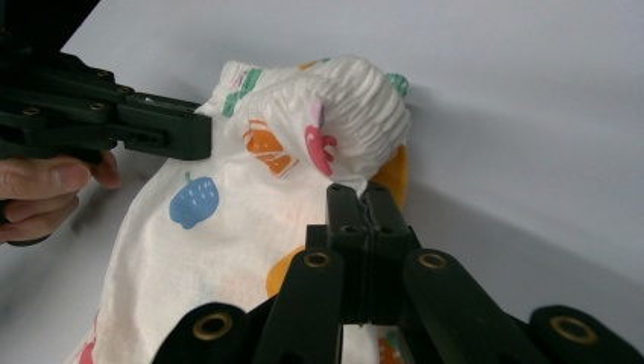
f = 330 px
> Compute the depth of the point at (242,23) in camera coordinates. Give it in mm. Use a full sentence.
The point at (242,23) has a depth from the camera of 246 millimetres.
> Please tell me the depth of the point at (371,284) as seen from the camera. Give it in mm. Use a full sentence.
The point at (371,284) sits 75 millimetres from the camera.
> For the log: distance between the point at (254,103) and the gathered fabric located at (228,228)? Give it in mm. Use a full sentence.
The 3D distance between the point at (254,103) and the gathered fabric located at (228,228) comes to 48 millimetres.
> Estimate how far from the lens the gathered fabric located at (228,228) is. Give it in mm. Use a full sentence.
The estimated depth of the gathered fabric located at (228,228) from the camera is 125 millimetres.
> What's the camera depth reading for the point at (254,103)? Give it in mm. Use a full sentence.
The estimated depth of the point at (254,103) from the camera is 122 millimetres.
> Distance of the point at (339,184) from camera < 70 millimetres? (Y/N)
N
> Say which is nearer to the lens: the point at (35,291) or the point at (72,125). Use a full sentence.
Between the point at (35,291) and the point at (72,125), the one closer to the camera is the point at (72,125).
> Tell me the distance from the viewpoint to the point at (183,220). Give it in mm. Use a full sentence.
The point at (183,220) appears at a camera distance of 142 millimetres.
